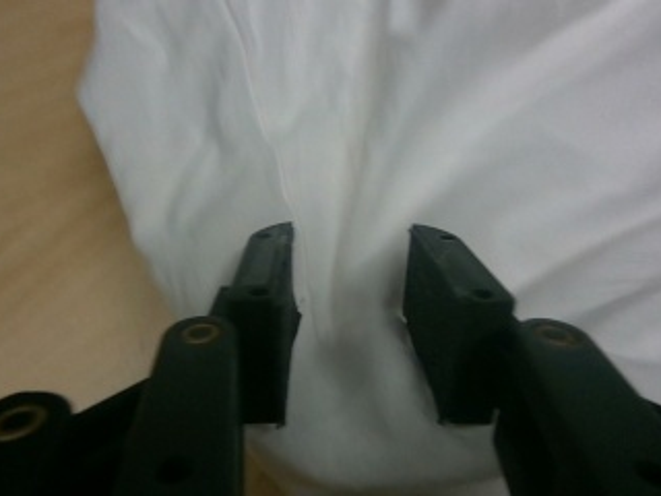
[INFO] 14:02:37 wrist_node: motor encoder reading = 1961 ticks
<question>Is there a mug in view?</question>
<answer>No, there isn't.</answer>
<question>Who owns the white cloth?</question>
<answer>Can't tell from the photo.</answer>
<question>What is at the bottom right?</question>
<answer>A black gripper finger.</answer>
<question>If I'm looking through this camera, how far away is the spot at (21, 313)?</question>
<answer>About 5.5in</answer>
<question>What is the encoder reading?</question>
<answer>The encoder reading is 1961 ticks.</answer>
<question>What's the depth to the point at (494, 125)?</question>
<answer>About 6.5in</answer>
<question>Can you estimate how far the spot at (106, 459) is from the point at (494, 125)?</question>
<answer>About 6.2in</answer>
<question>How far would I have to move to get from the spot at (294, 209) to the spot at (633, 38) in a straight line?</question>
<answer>About 6.3in</answer>
